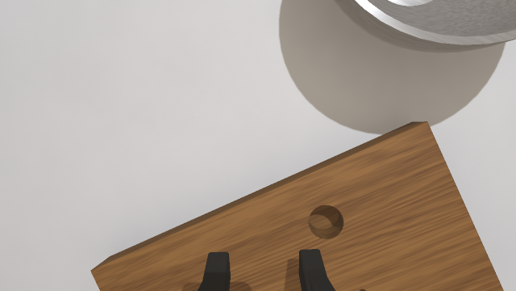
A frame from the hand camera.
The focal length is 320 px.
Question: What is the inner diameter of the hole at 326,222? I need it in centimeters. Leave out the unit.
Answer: 1.8

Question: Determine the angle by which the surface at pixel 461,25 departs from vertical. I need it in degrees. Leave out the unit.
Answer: 40

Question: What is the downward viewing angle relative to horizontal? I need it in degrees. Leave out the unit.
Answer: 84

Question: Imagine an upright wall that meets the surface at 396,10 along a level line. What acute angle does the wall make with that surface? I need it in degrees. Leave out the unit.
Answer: 54

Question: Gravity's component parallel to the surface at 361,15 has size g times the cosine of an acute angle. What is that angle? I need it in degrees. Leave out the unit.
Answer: 2

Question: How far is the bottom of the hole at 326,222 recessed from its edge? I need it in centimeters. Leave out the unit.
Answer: 1.6

